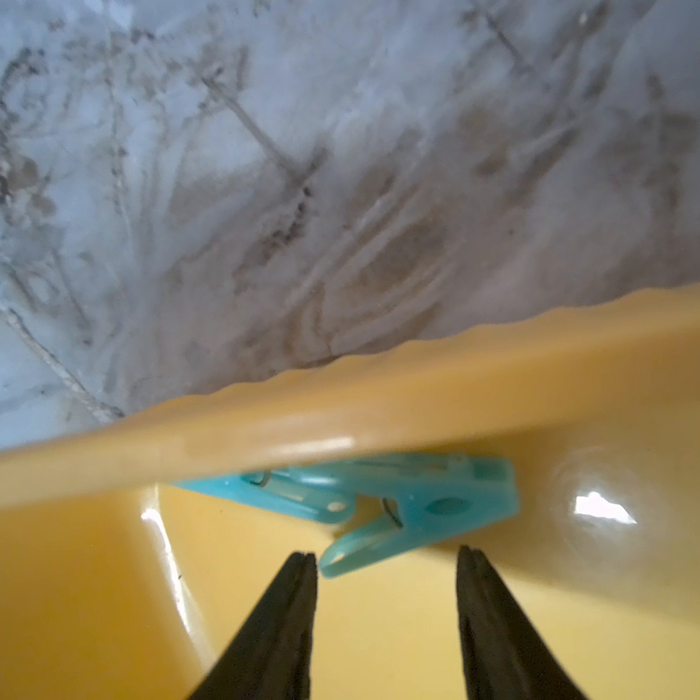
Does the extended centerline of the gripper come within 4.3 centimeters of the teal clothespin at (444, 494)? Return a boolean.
True
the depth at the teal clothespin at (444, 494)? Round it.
Approx. 9 centimeters
